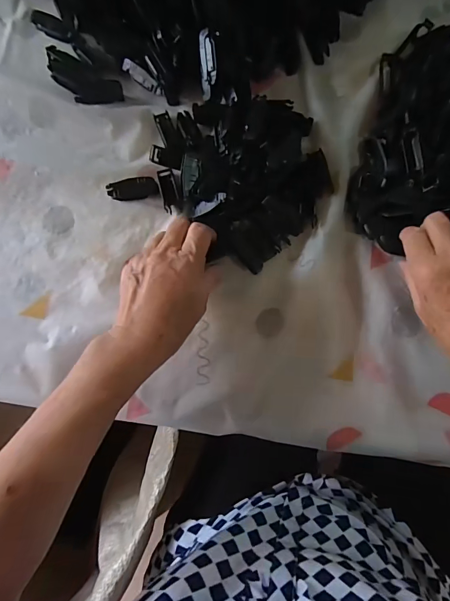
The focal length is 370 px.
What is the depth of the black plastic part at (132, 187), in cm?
38.2
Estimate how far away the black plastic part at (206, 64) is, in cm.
37.2
